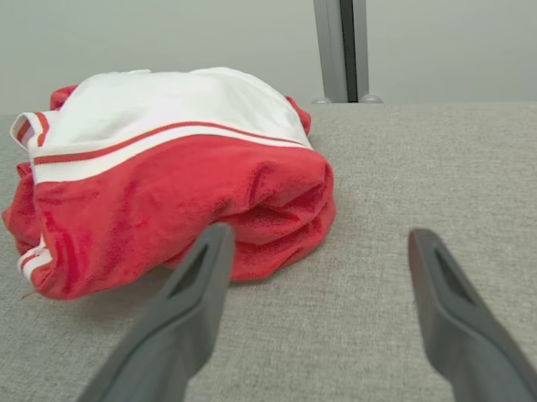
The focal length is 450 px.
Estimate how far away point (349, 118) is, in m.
0.363
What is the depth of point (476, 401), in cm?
7.0
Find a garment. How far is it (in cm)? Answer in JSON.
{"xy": [170, 153], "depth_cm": 18.5}
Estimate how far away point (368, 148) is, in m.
0.306
